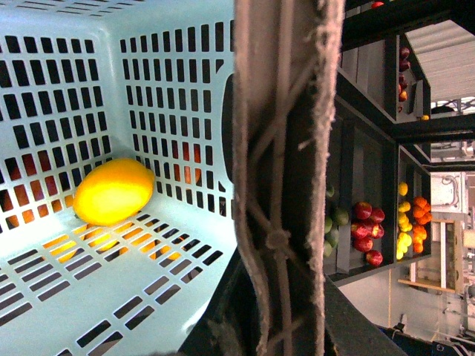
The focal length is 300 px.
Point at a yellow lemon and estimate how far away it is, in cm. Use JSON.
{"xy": [113, 192], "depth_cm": 29.1}
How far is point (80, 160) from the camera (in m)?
0.302
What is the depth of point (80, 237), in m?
0.296
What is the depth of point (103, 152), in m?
0.319
